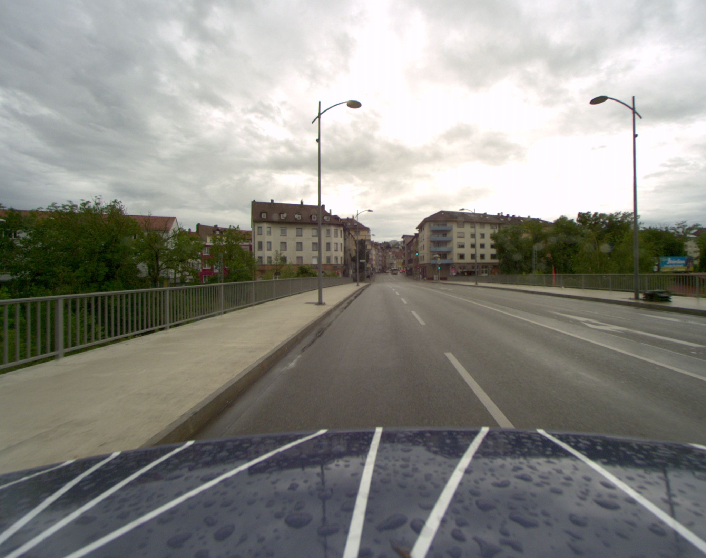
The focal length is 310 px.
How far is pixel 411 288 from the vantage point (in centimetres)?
2773

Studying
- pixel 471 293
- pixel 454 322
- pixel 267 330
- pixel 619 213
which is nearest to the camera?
pixel 267 330

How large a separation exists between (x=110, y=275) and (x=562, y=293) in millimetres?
49232

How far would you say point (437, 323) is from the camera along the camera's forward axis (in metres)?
9.03

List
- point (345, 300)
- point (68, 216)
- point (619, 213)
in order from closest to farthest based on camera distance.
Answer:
point (345, 300) < point (68, 216) < point (619, 213)

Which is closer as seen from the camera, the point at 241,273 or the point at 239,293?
the point at 239,293

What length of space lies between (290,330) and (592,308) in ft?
38.1

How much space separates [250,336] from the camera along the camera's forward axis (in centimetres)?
768

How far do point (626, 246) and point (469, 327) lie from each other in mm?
30662

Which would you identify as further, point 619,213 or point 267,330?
point 619,213

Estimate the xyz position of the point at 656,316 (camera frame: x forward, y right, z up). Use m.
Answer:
(9.43, 9.90, -1.21)

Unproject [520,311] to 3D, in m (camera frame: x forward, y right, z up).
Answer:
(10.69, 5.96, -1.18)

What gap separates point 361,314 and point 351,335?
154 inches

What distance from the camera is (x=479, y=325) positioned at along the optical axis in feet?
27.9

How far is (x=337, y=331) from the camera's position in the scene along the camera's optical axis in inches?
348

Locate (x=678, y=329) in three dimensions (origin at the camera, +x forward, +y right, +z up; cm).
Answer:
(734, 833, -129)

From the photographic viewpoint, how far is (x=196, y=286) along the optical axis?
52.0 meters

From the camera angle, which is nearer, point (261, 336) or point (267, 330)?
point (261, 336)

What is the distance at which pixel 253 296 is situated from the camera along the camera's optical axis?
12471 millimetres

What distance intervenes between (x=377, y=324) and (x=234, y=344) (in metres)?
4.11

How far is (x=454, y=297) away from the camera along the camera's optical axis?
56.3 ft

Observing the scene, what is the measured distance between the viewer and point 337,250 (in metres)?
72.6

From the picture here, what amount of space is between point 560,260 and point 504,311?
68911mm
